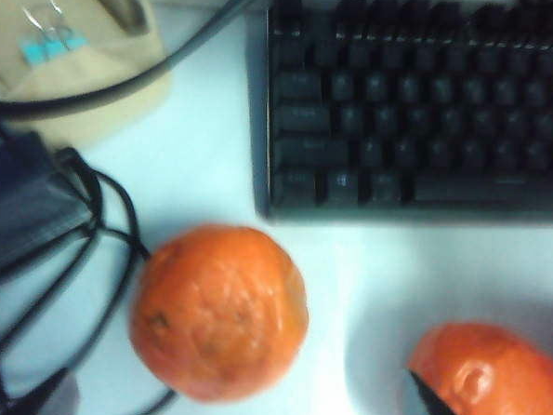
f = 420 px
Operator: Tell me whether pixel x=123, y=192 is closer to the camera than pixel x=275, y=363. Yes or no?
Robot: no
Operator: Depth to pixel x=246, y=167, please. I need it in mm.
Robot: Pixel x=246, y=167 sits about 258 mm away.
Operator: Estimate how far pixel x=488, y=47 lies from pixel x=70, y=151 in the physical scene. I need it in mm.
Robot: Around 245 mm.
